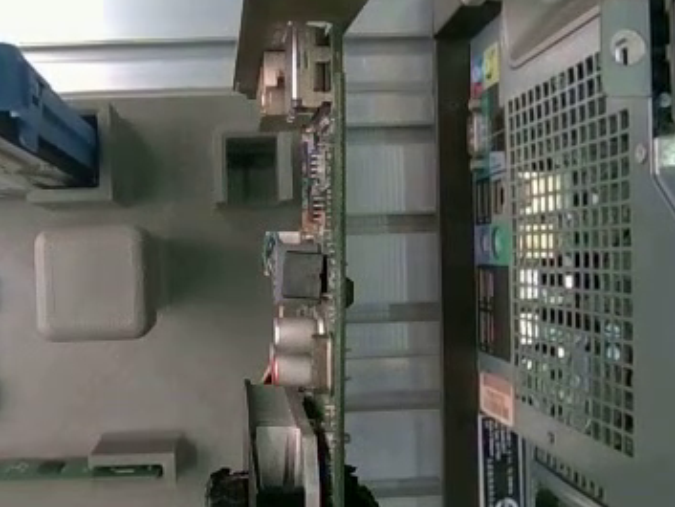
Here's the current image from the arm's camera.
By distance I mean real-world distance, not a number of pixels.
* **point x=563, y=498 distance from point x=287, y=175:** 15.3 cm
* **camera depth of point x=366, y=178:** 34.2 cm
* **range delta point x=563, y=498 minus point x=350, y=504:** 13.4 cm
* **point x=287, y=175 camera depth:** 29.6 cm
